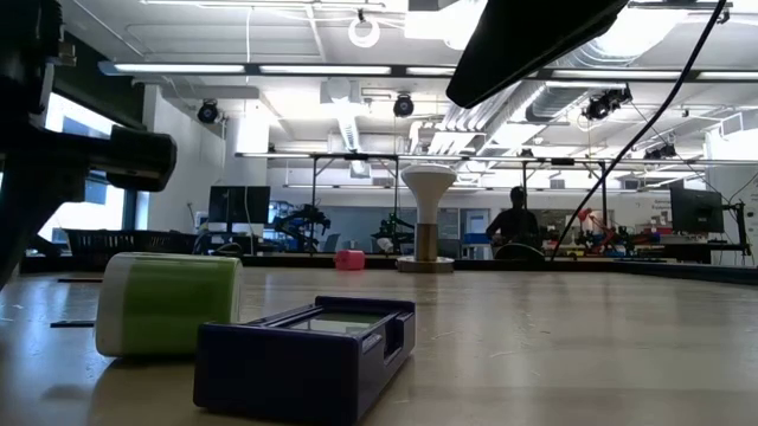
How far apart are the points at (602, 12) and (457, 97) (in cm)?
6.1
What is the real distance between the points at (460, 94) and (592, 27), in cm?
6.6
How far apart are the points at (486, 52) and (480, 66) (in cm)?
0.6
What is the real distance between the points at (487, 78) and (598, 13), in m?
0.045
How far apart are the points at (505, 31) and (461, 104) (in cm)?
3.4
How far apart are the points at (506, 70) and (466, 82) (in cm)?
1.8
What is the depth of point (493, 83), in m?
0.166
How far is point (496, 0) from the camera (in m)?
0.153
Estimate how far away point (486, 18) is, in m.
0.157
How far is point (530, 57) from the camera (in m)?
0.156
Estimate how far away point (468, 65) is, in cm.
16.8
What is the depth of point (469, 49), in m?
0.166
